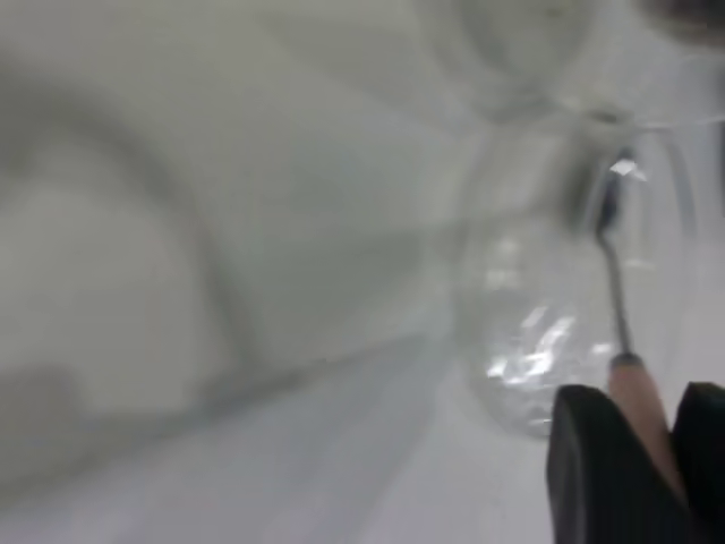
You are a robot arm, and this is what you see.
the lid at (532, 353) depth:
18.7 centimeters
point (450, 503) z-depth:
16.7 centimeters
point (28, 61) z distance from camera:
9.2 centimeters
